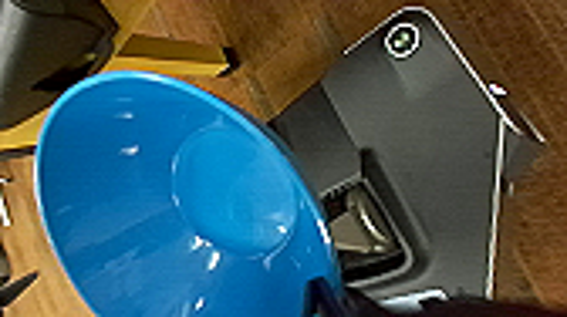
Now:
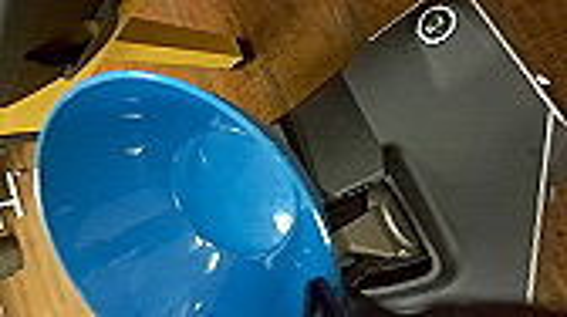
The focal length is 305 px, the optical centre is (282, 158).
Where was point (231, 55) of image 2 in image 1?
[218, 64]
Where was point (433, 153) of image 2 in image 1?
[404, 156]
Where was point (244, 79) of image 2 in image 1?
[231, 86]
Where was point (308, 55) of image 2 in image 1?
[291, 63]
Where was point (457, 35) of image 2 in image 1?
[421, 50]
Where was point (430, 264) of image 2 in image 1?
[403, 257]
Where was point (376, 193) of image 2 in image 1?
[354, 194]
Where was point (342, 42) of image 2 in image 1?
[322, 51]
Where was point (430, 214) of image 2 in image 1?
[402, 212]
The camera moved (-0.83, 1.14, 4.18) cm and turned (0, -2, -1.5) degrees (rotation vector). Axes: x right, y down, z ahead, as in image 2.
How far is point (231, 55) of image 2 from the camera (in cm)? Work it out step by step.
In image 1: (218, 64)
Lens distortion: small
Corrected for the turn = (218, 64) rotated by (0, 2, 1.5) degrees = (231, 63)
Disparity in y = 63 − 55 = 8 px, too small to triangulate
Depth ≈ 97.2 cm
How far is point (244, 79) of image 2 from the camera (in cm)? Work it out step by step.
In image 1: (231, 86)
Lens distortion: small
Corrected for the turn = (231, 86) rotated by (0, 2, 1.5) degrees = (244, 85)
Disparity in y = 85 − 79 = 6 px, too small to triangulate
Depth ≈ 110.0 cm
